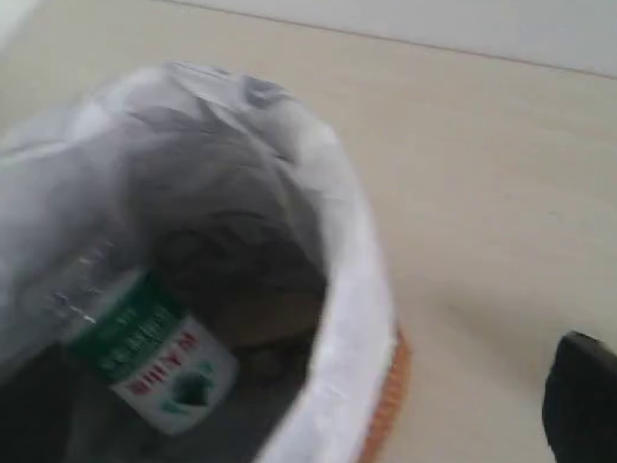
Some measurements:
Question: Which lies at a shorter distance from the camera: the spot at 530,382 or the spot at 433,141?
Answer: the spot at 530,382

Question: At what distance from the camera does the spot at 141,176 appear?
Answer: 34.2 cm

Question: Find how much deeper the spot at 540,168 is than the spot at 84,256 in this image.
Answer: 10.0 cm

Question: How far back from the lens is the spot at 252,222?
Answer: 38.3 cm

